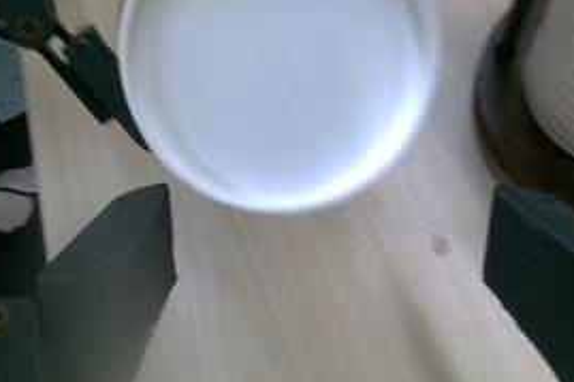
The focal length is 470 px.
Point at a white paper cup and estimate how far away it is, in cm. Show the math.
Pixel: (278, 41)
Edges: (120, 70), (438, 70)
Span in pixels = 438 - 120 = 318 px
True span ≈ 5.4 cm
Depth = focal length × true span / span in pixels = 470 × 5.4 / 318 = 8.0 cm
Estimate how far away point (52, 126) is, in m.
0.222
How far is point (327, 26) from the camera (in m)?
0.078
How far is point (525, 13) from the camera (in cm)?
15.1
